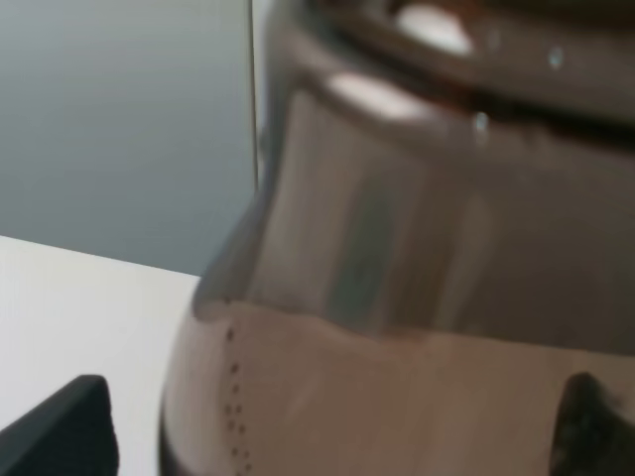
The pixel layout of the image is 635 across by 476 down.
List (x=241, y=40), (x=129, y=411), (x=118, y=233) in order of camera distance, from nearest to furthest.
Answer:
(x=129, y=411), (x=241, y=40), (x=118, y=233)

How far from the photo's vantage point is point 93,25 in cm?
35.5

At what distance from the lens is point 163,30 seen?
34.7 centimetres

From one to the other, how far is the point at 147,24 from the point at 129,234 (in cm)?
17.7

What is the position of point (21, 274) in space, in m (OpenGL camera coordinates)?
(-0.139, -0.016, -0.285)

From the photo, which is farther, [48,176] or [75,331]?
[48,176]

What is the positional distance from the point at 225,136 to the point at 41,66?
0.401 ft

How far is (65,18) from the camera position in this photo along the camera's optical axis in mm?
356

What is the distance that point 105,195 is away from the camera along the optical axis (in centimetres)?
44.6

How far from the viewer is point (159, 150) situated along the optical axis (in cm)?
40.6

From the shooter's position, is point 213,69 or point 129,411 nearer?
point 129,411

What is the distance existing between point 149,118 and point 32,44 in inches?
3.16

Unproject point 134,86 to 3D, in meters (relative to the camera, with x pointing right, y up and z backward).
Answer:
(-0.115, 0.095, -0.377)

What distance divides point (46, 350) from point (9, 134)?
233 millimetres

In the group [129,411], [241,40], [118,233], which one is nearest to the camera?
[129,411]

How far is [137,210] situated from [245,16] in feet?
0.597

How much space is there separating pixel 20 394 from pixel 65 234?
267 millimetres

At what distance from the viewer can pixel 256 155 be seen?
38.9cm

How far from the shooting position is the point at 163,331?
266mm

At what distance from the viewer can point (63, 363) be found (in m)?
0.251

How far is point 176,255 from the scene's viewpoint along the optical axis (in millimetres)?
472

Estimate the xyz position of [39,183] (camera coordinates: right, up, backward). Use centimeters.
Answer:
(-20.8, 4.1, -45.3)

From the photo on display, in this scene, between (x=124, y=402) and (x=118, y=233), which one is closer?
(x=124, y=402)
